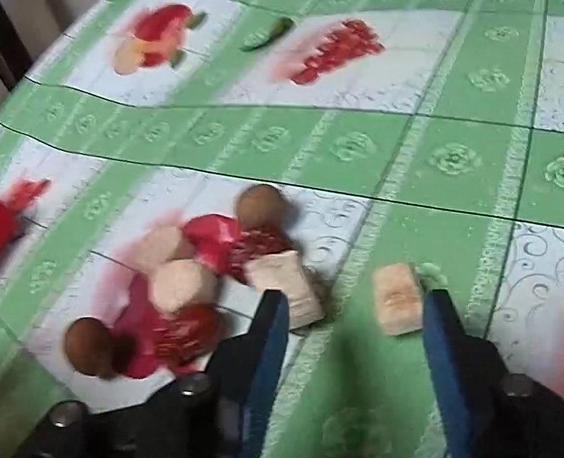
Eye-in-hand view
The distance between the lens and the spot at pixel (x=349, y=386) is thirteen centimetres.
Along the camera's viewing axis, the spot at pixel (x=528, y=281) is thirteen centimetres out.
The camera sees the spot at pixel (x=89, y=367) at a depth of sixteen centimetres.
When the spot at pixel (x=15, y=53) and the spot at pixel (x=451, y=288) are compared by camera distance, the farther is the spot at pixel (x=15, y=53).
From the viewpoint of this photo, the spot at pixel (x=541, y=49) is twenty-one centimetres away.
Seen from the camera, the spot at pixel (x=314, y=169) lies at a depth of twenty-one centimetres.
The spot at pixel (x=349, y=386) and the spot at pixel (x=89, y=367) sit about ten centimetres from each other.
